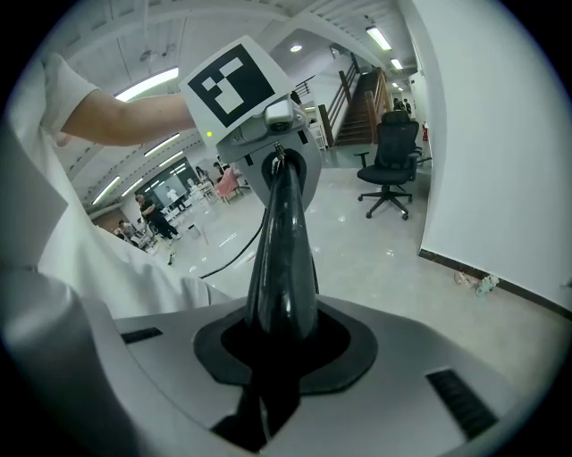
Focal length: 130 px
camera depth of pixel (374,252) - 1.06 meters
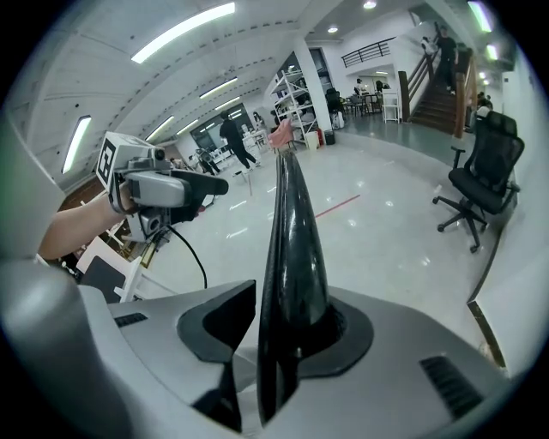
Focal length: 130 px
camera depth of pixel (209,271) - 1.34 meters
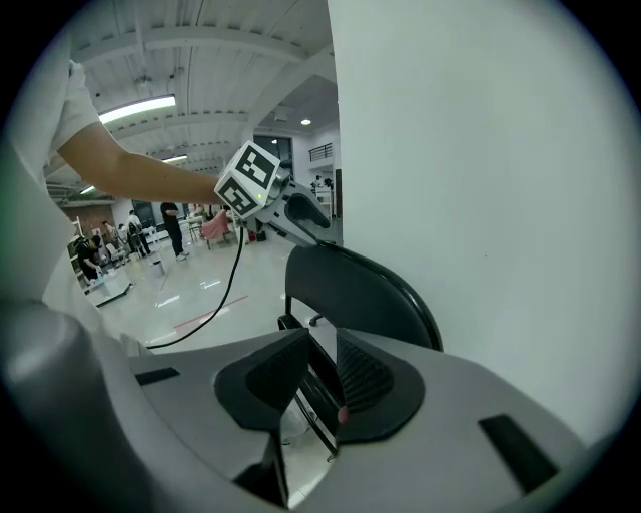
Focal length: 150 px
camera depth of pixel (329,335) - 1.15 meters
